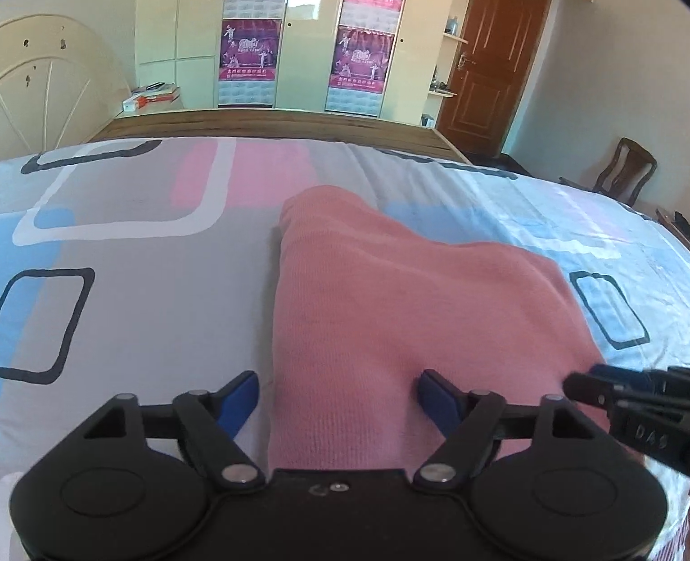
> How do the wooden footboard at pixel <276, 128> and the patterned bedsheet at pixel <123, 272> compare, which is closer to the camera?
The patterned bedsheet
> What's the depth of the pink ribbed knit garment at pixel <406, 317> in this frame? No need to be exact. Don't use digits.
One hundred seventy-seven millimetres
> Next: the point at <534, 133> or the point at <481, 364>, which is closer to the camera?
The point at <481, 364>
> Verify: the point at <255, 343> has smaller depth from the camera than the point at <417, 98>.
Yep
> Is the point at <546, 106> nearer than 1000 millimetres to the camera or not?
Nope
> the depth at the point at <380, 249>? No need to be exact. Don't use digits.
Two hundred eighteen millimetres
